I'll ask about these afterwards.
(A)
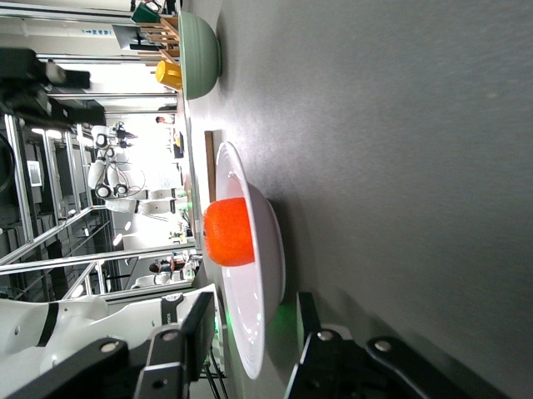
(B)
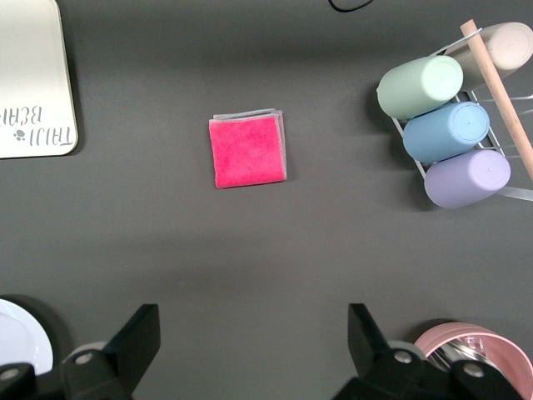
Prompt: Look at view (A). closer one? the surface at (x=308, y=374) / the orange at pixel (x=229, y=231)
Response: The surface at (x=308, y=374).

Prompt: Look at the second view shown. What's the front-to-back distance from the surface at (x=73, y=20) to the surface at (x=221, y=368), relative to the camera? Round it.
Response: 0.09 m.

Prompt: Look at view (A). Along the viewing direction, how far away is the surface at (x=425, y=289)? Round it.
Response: 0.12 m.

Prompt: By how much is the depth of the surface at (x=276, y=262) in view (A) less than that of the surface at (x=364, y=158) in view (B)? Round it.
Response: 0.31 m.

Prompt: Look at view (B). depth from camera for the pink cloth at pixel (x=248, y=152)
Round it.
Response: 0.54 m.

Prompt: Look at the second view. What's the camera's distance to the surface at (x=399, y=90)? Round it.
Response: 0.43 m.

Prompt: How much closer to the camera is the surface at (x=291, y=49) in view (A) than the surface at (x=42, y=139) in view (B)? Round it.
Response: 0.35 m.

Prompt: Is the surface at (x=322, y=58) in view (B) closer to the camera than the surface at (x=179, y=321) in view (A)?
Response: Yep.

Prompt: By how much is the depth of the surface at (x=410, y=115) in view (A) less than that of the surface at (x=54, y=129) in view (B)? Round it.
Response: 0.45 m.

